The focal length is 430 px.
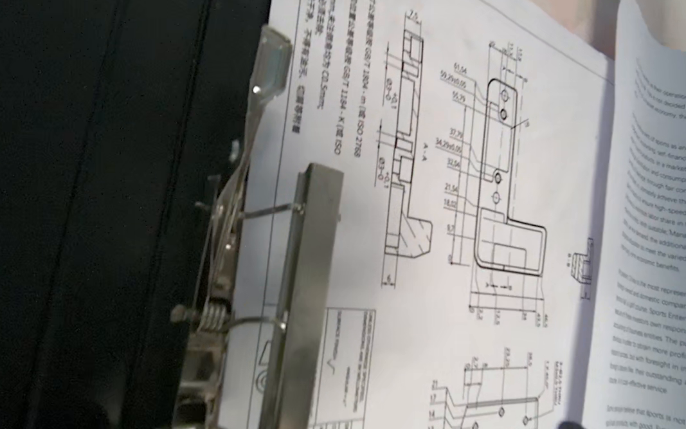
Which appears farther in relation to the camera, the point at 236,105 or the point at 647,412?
the point at 647,412

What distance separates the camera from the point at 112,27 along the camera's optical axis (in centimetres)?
9.6

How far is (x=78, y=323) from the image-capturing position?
0.302 ft

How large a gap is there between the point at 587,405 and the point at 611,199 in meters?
0.10

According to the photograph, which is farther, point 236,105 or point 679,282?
point 679,282

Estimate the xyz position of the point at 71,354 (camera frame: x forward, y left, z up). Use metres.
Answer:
(0.091, 0.058, -0.027)

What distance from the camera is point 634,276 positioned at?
0.23 metres

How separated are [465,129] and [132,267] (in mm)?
126

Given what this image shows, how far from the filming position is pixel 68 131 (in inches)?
3.52

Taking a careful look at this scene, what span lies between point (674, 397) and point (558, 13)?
184 mm

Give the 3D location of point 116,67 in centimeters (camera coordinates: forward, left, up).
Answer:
(9.7, 5.2, 3.2)

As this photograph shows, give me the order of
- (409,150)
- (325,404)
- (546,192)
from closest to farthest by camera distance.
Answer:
1. (325,404)
2. (409,150)
3. (546,192)

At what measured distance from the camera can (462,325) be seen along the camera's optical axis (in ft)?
0.55

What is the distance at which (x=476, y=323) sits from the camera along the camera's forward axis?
6.75 inches

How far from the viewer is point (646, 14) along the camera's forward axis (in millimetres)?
287

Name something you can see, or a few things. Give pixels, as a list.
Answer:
- clip (293, 340)

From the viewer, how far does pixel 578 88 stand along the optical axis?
0.730 feet

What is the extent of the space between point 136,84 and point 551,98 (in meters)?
0.18
